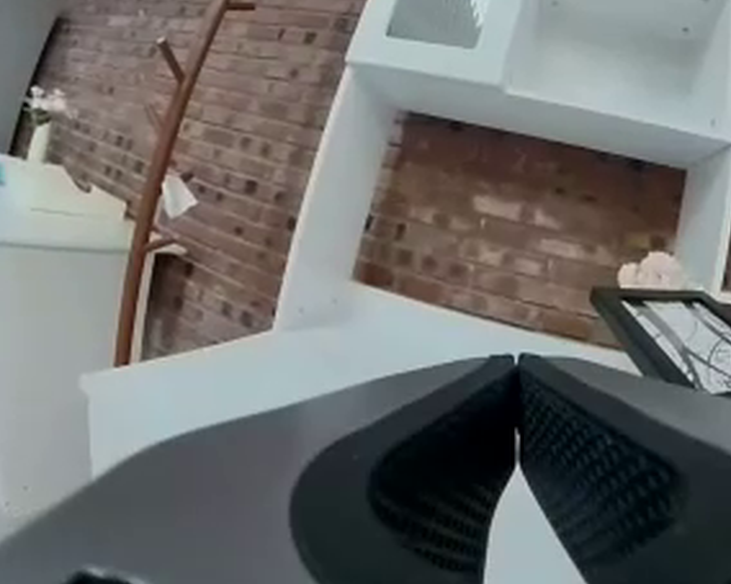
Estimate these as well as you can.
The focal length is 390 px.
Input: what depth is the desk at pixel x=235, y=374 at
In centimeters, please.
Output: 61 cm
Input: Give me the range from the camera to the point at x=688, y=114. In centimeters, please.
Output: 56 cm
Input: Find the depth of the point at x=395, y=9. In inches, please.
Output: 24 in
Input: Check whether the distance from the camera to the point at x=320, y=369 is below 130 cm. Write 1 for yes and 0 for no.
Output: 1
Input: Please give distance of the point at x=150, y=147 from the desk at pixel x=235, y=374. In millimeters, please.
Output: 1141 mm
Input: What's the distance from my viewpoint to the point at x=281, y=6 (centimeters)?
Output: 110 cm
